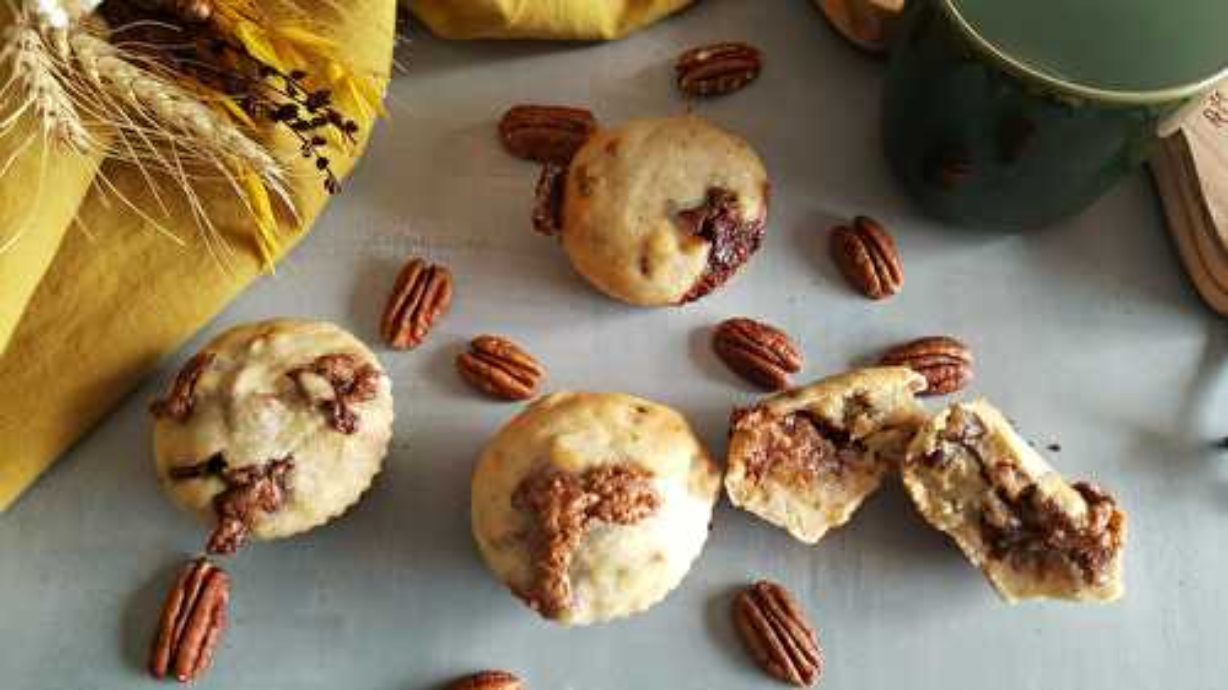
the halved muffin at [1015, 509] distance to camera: 52.3 centimeters
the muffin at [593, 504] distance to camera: 51.2 centimeters
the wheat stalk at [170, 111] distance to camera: 51.6 centimeters
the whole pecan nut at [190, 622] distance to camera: 53.6 centimeters
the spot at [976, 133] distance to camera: 53.6 centimeters
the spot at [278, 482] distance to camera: 52.6 centimeters
